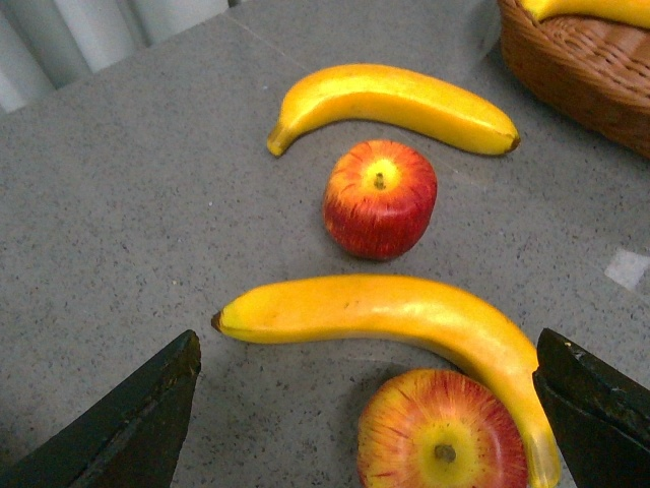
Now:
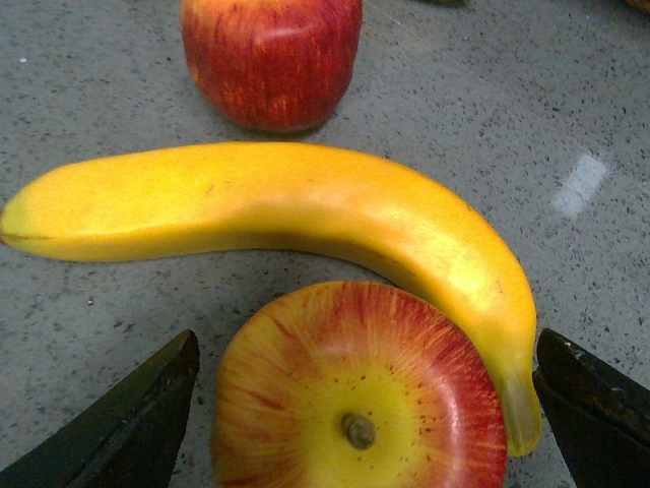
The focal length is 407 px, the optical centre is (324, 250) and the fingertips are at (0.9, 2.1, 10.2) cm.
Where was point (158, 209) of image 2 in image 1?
[316, 316]
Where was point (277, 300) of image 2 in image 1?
[396, 378]
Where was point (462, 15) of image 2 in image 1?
[503, 164]
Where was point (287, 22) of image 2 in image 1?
[395, 208]
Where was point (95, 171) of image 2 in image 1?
[278, 290]
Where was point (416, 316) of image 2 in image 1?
[476, 393]
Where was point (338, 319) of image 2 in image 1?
[434, 392]
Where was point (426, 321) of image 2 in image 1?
[481, 396]
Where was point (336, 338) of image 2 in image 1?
[433, 403]
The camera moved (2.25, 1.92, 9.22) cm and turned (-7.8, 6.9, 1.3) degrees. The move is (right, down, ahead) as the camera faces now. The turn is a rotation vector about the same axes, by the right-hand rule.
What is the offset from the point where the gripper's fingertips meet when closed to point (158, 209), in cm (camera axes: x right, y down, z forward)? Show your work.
Same point in image 1: (316, 316)
Lens distortion: small
Corrected for the turn = (316, 316) rotated by (7.8, -6.9, -1.3) degrees = (268, 261)
Parallax in x = 268 - 158 = 110 px
Pixels from centre = 268 - 324 = -56 px
Depth = (focal length * move right - pixels from centre * move ahead) / parallax = (407 * 2.25 - (-56) * 9.22) / 110 = (915.75 - (-516.32)) / 110 = 1432.07 / 110 = 13.0 cm
Right of the camera = (x - centre x) * depth / focal length = (158 - 324) * 13.0 / 407 = -5.3 cm
Down from the camera = (y - centre y) * depth / focal length = (209 - 250) * 13.0 / 407 = -1.3 cm
Offset = (right, down, depth) - fingertips = (-5.3, -1.3, 13.0) - (0.9, 2.1, 10.2) = (-6.2, -3.4, 2.8) cm
Between the fingers? no
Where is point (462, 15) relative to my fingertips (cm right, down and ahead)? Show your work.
Same point in image 1: (503, 164)
Lens distortion: small
Corrected for the turn = (503, 164) rotated by (7.8, -6.9, -1.3) degrees = (450, 106)
Parallax in y = 106 - 15 = 91 px
Pixels from centre = 106 - 250 = -144 px
Depth = (focal length * move down - pixels from centre * move ahead) / parallax = (407 * 1.92 - (-144) * 9.22) / 91 = (781.44 - (-1327.68)) / 91 = 2109.12 / 91 = 23.2 cm
Right of the camera ~ 8.0 cm
Down from the camera ~ -13.5 cm
Offset = (right, down, depth) - fingertips = (8.0, -13.5, 23.2) - (0.9, 2.1, 10.2) = (7.1, -15.6, 13.0) cm
Between the fingers? no
